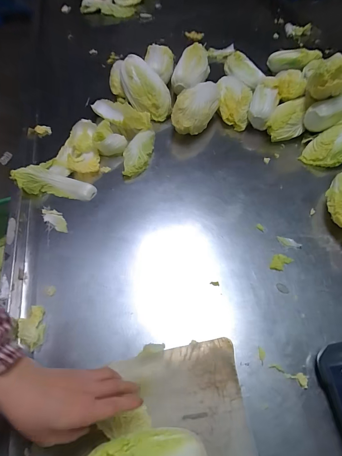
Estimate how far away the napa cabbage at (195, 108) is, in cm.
71.0
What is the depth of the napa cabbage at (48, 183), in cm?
58.6
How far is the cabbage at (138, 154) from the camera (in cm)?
65.8
